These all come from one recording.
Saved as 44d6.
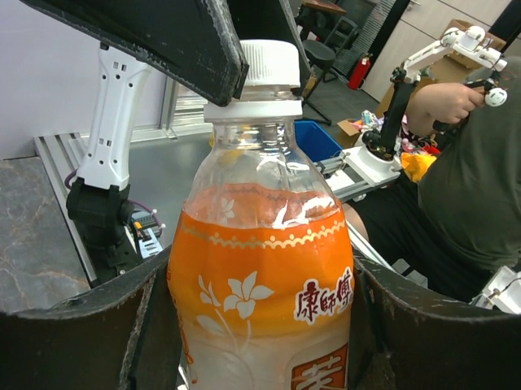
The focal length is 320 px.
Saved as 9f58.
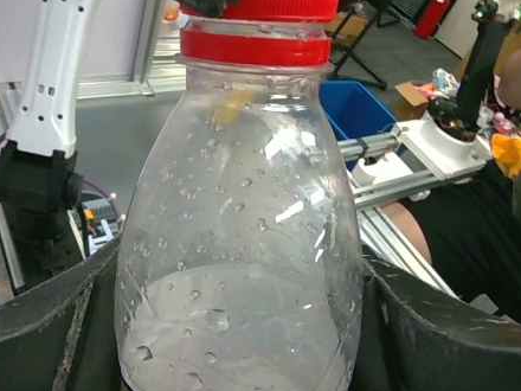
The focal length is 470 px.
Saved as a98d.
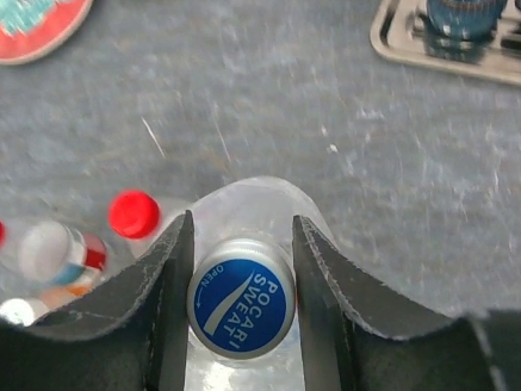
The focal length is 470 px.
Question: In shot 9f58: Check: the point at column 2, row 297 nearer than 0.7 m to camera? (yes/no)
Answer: yes

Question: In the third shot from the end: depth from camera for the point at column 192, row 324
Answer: Estimated at 0.090 m.

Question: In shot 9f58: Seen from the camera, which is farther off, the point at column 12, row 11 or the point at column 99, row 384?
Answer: Probably the point at column 12, row 11.

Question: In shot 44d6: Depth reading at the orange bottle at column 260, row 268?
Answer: Roughly 0.078 m from the viewpoint.

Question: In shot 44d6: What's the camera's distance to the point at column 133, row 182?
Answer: 0.688 m or so.

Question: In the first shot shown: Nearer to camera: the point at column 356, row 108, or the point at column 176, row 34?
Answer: The point at column 176, row 34.

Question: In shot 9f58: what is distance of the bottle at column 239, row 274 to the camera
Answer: 0.087 m or so.

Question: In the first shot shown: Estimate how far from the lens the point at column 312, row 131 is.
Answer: 1.918 m from the camera.

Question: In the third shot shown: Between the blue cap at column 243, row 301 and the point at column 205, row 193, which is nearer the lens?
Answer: Should be the blue cap at column 243, row 301.

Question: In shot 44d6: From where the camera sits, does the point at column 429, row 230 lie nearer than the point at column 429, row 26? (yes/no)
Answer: yes

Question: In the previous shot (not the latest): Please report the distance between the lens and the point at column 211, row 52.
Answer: About 0.085 m from the camera.

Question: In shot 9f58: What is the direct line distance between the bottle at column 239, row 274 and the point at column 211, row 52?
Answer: It's about 0.042 m.

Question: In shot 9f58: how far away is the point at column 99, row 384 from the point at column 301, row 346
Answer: Best guess: 0.040 m.

